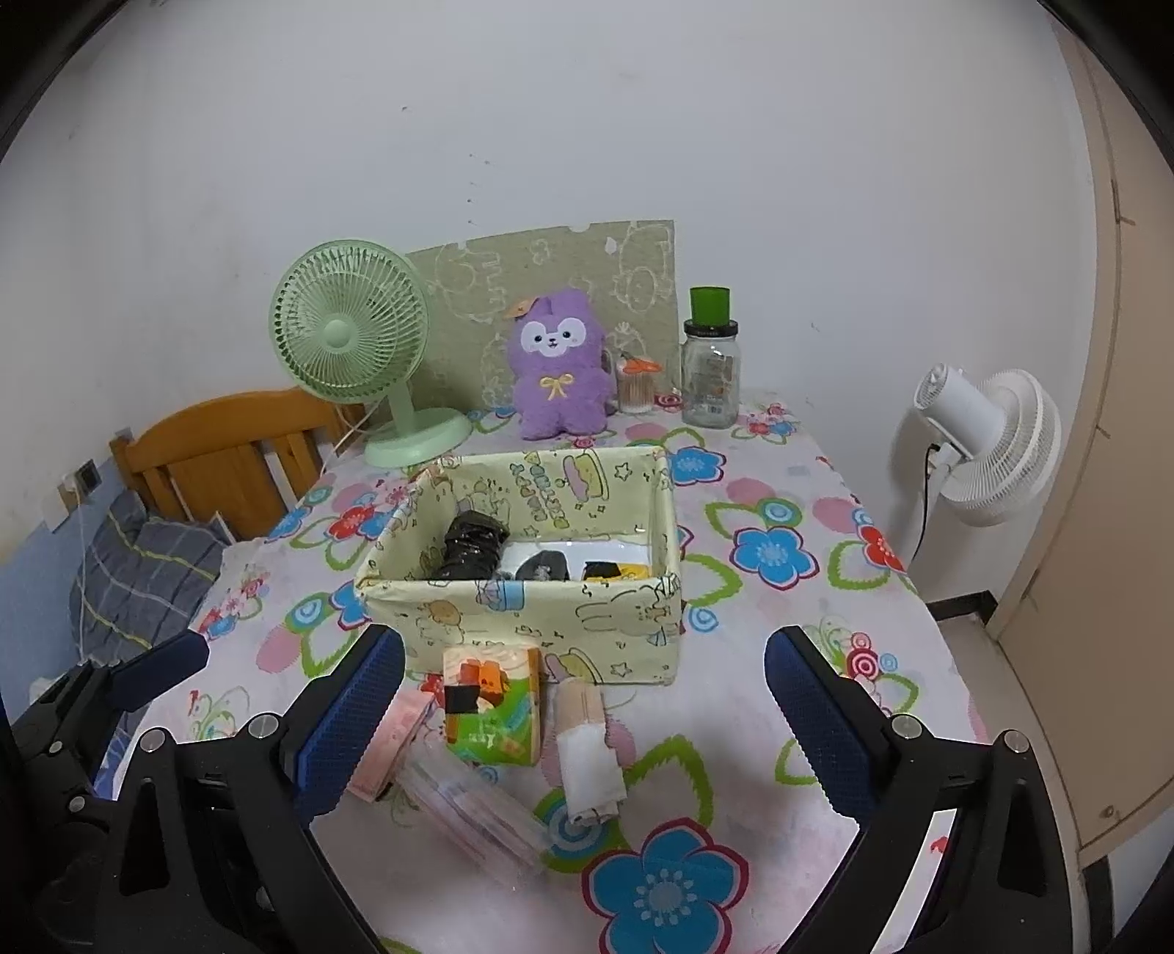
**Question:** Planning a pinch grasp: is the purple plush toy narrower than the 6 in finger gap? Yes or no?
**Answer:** yes

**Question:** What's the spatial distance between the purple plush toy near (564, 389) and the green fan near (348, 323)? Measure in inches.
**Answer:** Roughly 11.4 in.

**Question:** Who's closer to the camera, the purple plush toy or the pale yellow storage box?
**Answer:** The nearer one is the pale yellow storage box.

